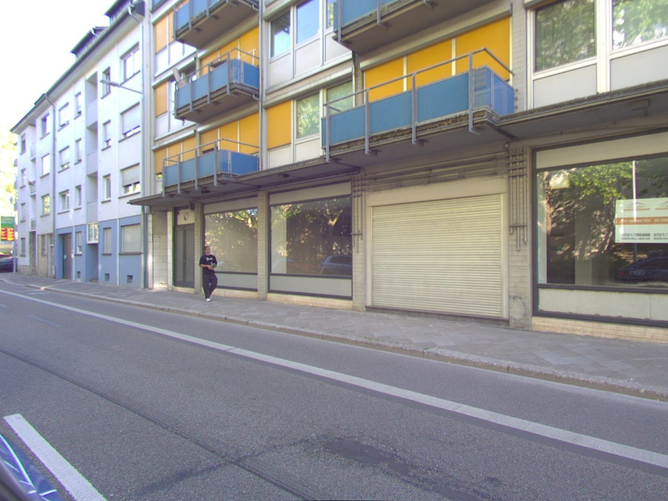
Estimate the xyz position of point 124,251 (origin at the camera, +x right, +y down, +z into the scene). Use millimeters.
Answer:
(-10420, 40, 21028)

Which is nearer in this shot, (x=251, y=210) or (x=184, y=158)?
(x=251, y=210)

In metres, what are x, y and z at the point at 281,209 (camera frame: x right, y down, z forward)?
(-1.69, -1.30, 13.58)

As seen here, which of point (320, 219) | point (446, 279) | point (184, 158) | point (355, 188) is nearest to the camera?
point (446, 279)

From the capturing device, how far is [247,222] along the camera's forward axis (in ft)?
57.3

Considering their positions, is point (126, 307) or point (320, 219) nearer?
point (126, 307)

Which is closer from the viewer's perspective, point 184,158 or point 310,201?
point 310,201

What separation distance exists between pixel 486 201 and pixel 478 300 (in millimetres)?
1980

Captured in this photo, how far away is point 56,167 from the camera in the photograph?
96.3ft

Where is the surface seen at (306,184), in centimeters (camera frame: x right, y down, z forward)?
(-78, -183, 1185)

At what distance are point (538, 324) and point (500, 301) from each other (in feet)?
2.63

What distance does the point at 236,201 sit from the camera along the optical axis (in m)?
14.5

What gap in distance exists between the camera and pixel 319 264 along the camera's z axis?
20505mm

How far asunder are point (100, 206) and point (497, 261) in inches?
868

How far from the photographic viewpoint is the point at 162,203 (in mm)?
17233

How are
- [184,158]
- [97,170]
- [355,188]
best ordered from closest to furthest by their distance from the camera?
[355,188] → [184,158] → [97,170]

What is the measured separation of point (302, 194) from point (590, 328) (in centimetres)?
791

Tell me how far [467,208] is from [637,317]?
137 inches

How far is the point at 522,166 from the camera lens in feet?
25.3

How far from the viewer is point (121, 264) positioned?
21084 millimetres

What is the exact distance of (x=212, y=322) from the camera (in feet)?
34.6

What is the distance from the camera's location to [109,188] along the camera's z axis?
867 inches

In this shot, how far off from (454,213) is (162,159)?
551 inches
